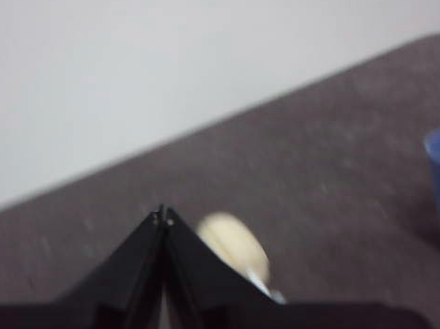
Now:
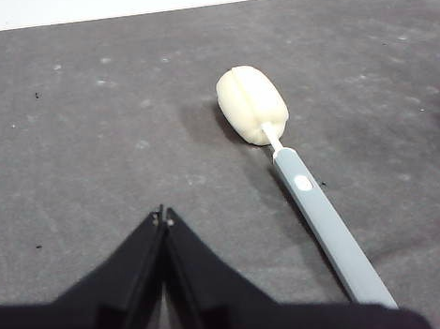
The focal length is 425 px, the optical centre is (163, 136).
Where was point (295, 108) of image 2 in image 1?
[272, 240]
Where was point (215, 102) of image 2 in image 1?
hidden
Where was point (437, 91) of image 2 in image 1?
[392, 189]
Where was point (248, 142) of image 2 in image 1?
hidden
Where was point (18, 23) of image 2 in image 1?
[2, 202]
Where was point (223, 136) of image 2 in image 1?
hidden
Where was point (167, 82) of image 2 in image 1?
hidden
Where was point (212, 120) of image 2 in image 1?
hidden
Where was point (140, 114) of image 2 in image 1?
hidden
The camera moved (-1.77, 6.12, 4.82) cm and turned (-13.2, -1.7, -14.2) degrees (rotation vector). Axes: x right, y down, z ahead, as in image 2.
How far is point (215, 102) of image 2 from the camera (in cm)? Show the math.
Same point in image 1: hidden, so can't triangulate
Estimated depth ≈ 46.2 cm
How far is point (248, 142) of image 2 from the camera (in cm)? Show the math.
Same point in image 1: hidden, so can't triangulate
Estimated depth ≈ 38.4 cm
